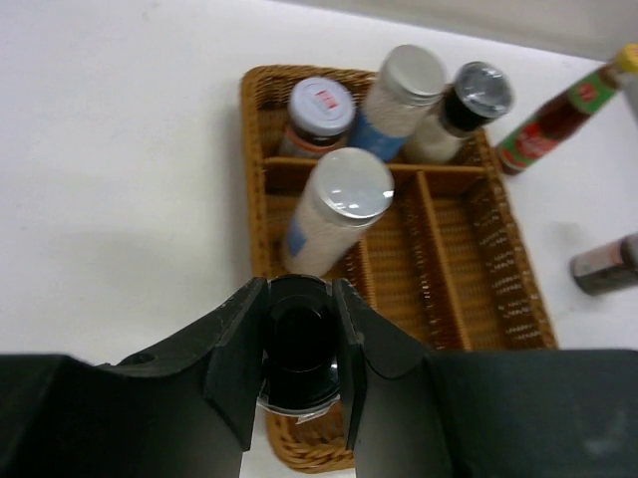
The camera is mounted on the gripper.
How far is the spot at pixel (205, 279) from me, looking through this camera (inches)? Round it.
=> 15 in
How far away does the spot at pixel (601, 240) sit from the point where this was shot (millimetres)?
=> 541 mm
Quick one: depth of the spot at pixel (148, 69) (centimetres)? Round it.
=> 45 cm
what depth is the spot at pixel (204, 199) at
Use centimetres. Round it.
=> 41 cm
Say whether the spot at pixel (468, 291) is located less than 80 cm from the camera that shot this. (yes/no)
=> yes
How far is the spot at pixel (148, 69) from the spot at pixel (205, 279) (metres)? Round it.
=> 0.27 m
